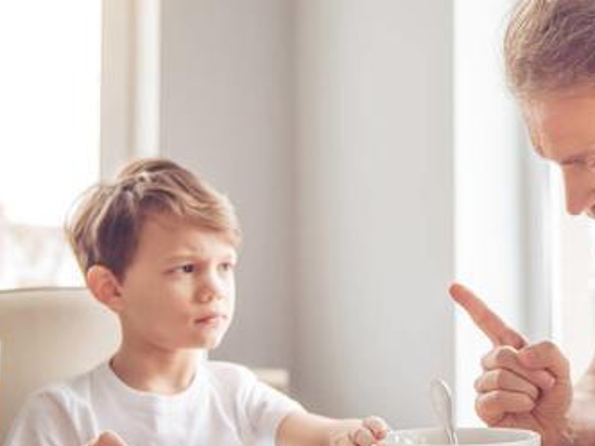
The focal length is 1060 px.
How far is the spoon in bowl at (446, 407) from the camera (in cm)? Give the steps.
Opposite edges: (439, 379), (450, 444)
Real size ≈ 6.3 cm
Size in the image = √((450 - 439)² + (444 - 379)²) = 66 px
Distance = focal length × real size / size in the image = 1060 × 6.3 / 66 = 101.2 cm
